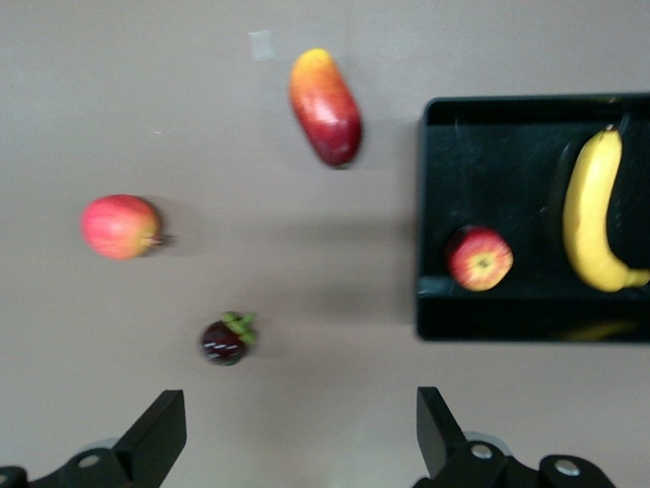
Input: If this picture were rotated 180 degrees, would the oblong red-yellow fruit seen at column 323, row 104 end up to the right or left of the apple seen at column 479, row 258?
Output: Right
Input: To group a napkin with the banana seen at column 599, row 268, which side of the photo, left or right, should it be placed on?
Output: Right
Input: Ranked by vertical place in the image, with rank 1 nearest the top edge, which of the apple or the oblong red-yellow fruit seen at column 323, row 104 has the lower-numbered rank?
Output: The oblong red-yellow fruit
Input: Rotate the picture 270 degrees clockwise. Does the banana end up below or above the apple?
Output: Above
